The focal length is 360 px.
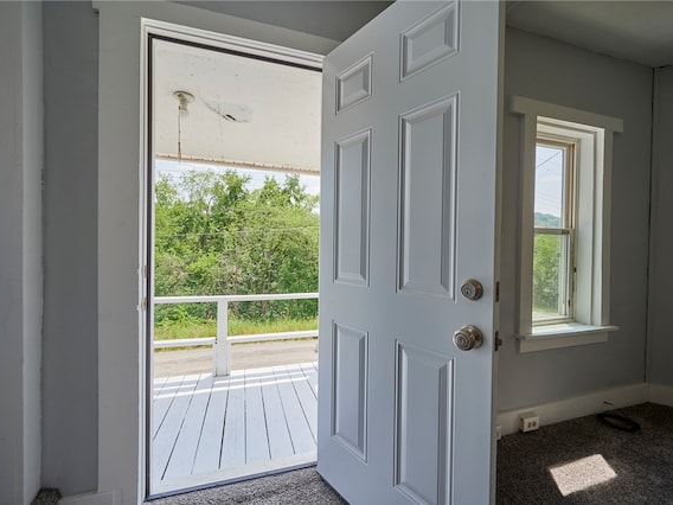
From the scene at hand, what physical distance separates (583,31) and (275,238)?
5.05 meters

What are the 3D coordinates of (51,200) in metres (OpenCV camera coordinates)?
(-1.08, -0.19, 1.33)

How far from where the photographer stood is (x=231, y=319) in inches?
235

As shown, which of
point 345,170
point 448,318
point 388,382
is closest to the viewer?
point 448,318

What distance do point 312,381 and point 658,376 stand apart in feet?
8.78

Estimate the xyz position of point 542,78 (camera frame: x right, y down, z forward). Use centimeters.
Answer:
(129, -109, 228)

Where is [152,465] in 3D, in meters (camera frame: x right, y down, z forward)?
(-0.87, 1.01, 1.68)

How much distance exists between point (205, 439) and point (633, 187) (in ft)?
11.1

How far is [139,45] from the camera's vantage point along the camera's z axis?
4.55 feet

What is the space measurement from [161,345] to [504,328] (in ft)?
9.13

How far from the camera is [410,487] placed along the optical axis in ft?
4.01

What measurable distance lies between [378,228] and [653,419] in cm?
258

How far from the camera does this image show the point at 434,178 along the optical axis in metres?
1.16

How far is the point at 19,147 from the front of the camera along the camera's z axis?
120 cm

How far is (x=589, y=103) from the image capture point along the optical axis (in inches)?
95.7

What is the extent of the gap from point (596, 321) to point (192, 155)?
13.4 ft

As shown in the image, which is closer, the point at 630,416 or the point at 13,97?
the point at 13,97

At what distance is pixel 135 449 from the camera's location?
1.39 metres

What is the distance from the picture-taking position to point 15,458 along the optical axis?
1.20m

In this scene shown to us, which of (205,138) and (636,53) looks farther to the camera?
(205,138)

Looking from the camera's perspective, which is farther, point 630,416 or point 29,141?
point 630,416

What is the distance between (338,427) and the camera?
160 centimetres

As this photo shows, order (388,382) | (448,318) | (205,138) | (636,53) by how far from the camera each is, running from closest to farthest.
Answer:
(448,318), (388,382), (636,53), (205,138)
